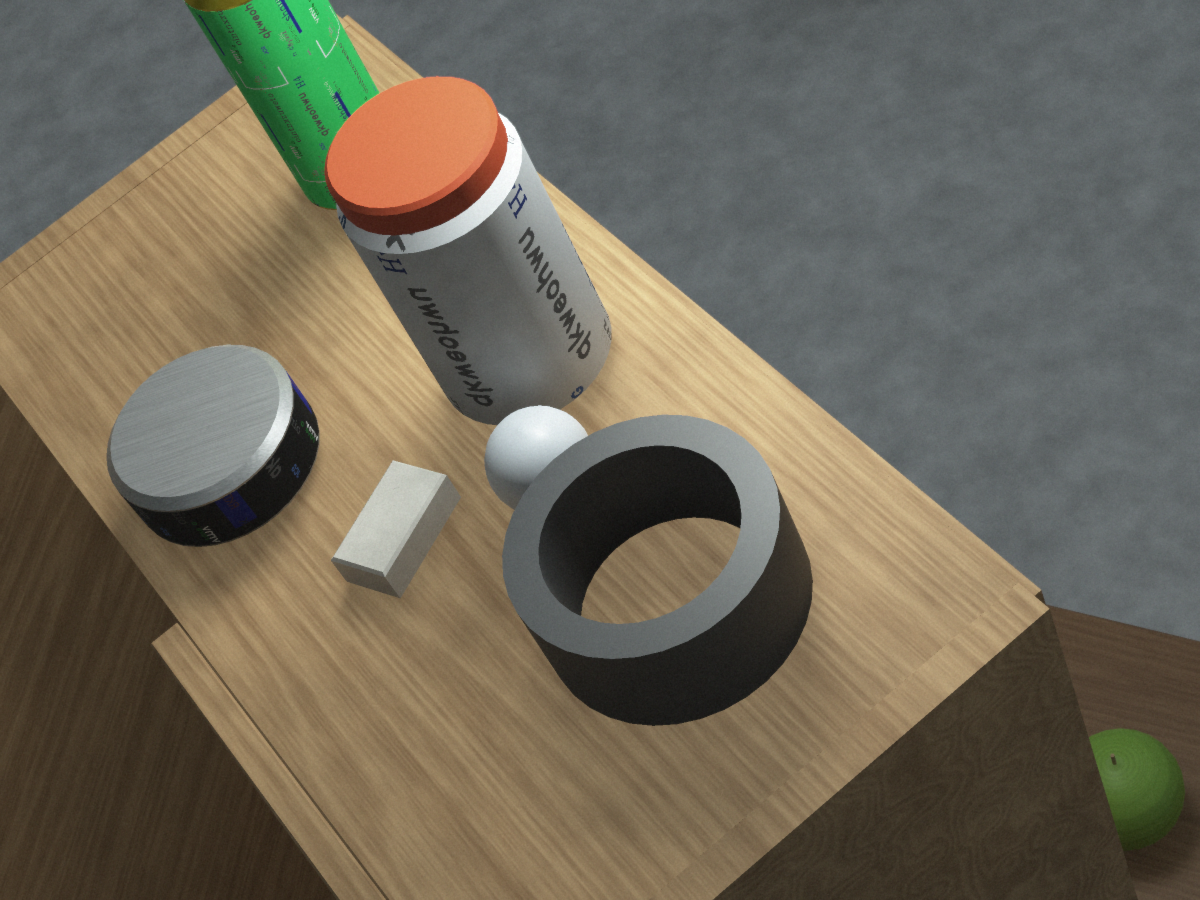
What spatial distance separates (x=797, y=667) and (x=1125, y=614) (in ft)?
5.97

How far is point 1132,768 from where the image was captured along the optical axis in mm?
1334

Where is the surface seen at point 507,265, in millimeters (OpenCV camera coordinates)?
(-35, -69, 821)

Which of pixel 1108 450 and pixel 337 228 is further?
pixel 1108 450

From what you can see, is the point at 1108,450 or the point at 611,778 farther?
the point at 1108,450

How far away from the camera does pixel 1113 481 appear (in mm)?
2629

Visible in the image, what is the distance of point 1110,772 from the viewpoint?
1336 mm

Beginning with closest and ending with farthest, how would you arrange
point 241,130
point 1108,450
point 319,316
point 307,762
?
1. point 307,762
2. point 319,316
3. point 241,130
4. point 1108,450

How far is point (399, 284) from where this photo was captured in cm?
82.4

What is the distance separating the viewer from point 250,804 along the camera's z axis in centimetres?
129.6

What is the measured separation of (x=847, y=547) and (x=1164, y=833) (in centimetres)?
62.9

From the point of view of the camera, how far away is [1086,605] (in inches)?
100.07

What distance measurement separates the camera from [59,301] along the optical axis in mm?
1031

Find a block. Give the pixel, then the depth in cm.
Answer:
[396,529], 85.7 cm

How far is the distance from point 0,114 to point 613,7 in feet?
3.68

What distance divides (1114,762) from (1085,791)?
495mm

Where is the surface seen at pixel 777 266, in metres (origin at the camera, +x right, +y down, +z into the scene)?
(0.244, -0.252, 3.004)

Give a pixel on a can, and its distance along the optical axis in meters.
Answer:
(213, 445), 0.892 meters

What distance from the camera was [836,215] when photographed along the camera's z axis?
3025mm
